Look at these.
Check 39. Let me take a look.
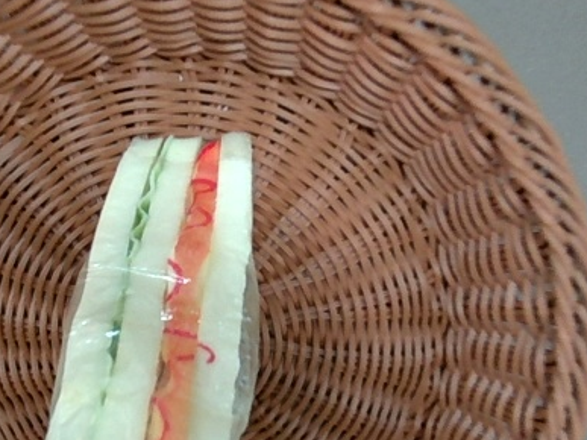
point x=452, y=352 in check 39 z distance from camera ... 0.25 m
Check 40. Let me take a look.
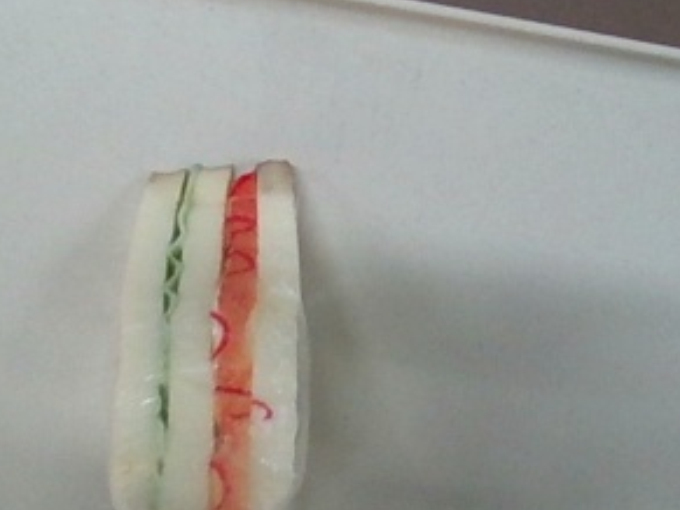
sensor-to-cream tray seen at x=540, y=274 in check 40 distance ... 0.30 m
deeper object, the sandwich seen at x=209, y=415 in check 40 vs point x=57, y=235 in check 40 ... point x=57, y=235 in check 40
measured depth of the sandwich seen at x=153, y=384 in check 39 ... 0.15 m
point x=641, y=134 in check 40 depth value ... 0.30 m
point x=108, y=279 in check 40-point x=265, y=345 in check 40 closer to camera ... point x=265, y=345 in check 40
